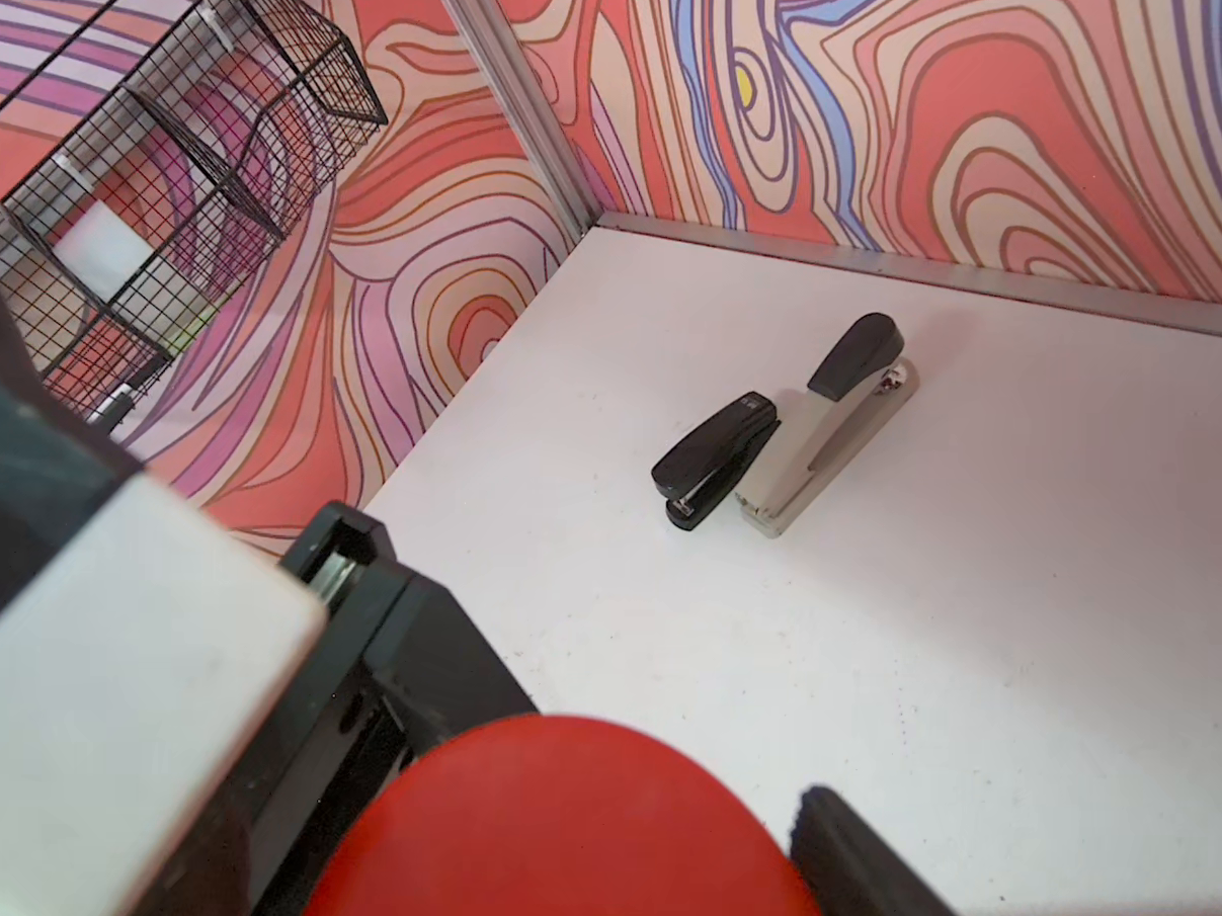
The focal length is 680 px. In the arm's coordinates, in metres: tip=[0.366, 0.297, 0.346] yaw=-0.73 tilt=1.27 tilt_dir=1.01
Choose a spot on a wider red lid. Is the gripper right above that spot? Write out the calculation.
Wider red lid: pixel (568, 887)
Going straight down, the gripper lands at: (531, 829)
Gap right in the image ≈ 0.009 m
Gap up in the image ≈ -0.009 m
Image right, in the arm's axes = (cos(yaw), sin(yaw)) = (cos(-0.73), sin(-0.73)) = (0.745, -0.667)
Image up, in the arm's axes = (-sin(yaw), cos(yaw)) = (0.667, 0.745)
Move = gap right · image right + gap up · image up = 0.009 · (0.745, -0.667) + (-0.009) · (0.667, 0.745) = (0.001, -0.013) m
New position = tip + move = (0.366, 0.297) + (0.001, -0.013) = (0.367, 0.284) m
Length of the move = √(0.001² + (-0.013)²) = 0.013 m
Lined up (within 0.02 m)? 0.013 < 0.02, so yes
